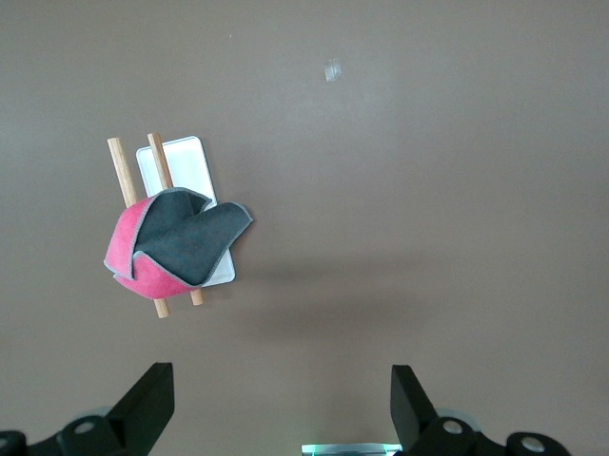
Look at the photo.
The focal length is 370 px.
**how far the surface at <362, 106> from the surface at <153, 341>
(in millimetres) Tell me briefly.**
Close to 529 mm.

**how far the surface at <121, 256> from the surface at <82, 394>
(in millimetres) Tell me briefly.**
Roughly 389 mm in a straight line.

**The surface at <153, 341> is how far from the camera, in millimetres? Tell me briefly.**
Close to 646 mm.

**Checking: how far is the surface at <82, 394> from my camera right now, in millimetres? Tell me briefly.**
671 mm from the camera.

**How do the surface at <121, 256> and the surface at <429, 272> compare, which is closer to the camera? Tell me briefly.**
The surface at <121, 256>, I think.

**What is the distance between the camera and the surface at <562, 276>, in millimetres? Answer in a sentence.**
Its depth is about 591 mm.

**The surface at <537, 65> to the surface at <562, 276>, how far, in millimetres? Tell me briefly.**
Approximately 332 mm.

